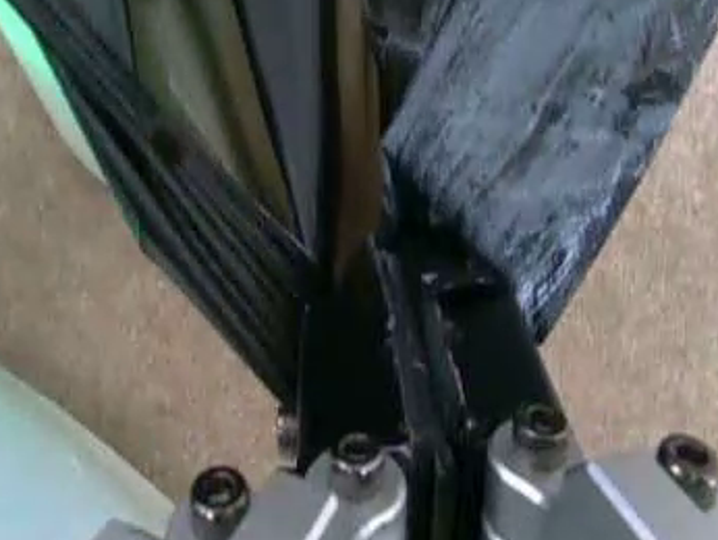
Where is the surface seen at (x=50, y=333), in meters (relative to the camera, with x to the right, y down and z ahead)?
(-0.173, 0.027, 0.366)

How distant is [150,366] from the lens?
0.38 metres

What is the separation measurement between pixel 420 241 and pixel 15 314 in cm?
31.2

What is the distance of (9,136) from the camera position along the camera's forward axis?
0.38m

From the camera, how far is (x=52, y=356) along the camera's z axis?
364mm

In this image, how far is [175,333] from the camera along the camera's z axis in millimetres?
382

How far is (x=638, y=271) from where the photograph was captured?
0.45 m

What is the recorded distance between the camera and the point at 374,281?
0.408ft

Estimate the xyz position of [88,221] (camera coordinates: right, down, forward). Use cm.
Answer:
(-15.9, -2.1, 38.2)

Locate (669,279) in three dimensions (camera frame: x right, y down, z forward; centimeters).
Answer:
(20.2, 0.5, 45.6)

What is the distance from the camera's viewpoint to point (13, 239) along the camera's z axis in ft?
1.22

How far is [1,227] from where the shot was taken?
1.218 feet

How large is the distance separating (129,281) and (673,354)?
342 mm

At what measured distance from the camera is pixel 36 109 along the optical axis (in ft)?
1.27
